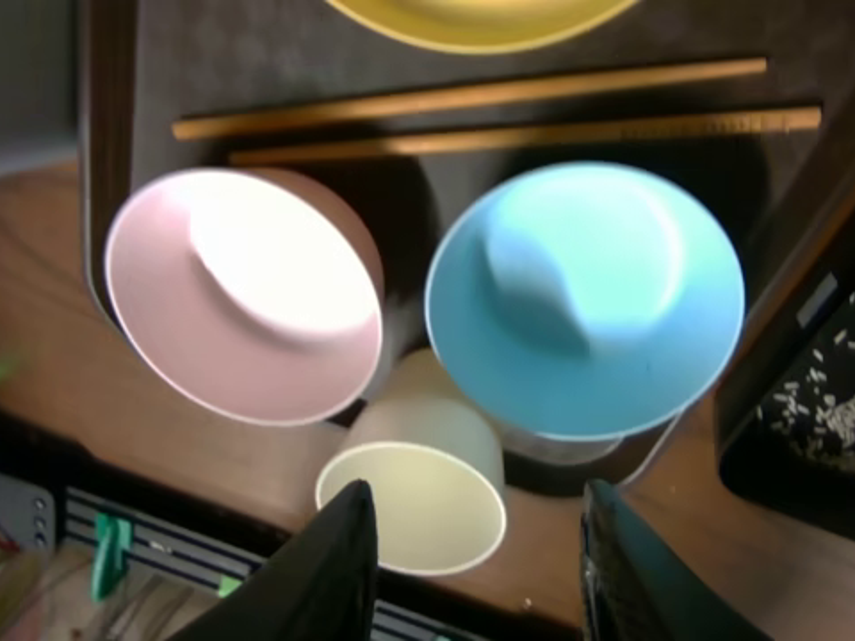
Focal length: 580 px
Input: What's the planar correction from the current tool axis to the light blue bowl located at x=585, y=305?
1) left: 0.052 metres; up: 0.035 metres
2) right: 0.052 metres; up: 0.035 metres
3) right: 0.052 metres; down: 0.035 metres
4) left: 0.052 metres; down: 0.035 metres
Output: 3) right: 0.052 metres; down: 0.035 metres
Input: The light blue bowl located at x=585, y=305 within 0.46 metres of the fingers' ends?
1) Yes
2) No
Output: 1) Yes
